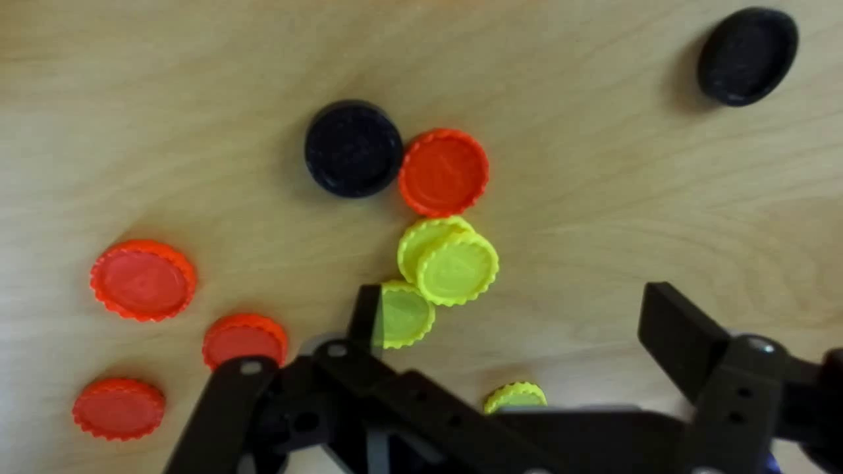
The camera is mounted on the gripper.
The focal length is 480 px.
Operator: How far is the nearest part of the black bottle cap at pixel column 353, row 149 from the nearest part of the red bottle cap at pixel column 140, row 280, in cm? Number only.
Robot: 6
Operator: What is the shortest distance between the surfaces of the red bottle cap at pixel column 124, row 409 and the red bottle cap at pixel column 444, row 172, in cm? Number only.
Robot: 13
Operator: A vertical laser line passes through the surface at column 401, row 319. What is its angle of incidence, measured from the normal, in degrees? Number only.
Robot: 4
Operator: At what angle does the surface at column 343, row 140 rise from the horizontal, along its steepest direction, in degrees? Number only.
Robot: 2
